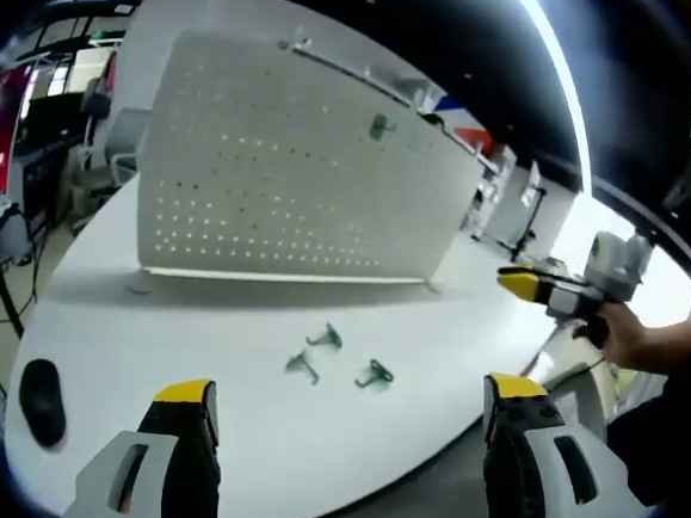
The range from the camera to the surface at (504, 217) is 4.294 metres.
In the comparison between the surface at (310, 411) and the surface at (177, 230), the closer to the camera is the surface at (310, 411).
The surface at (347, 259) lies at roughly 0.516 metres from the camera.
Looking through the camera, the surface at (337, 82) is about 0.314 metres away.
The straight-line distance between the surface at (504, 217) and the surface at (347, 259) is 4.984 metres.
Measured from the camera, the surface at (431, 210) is 0.560 metres away.
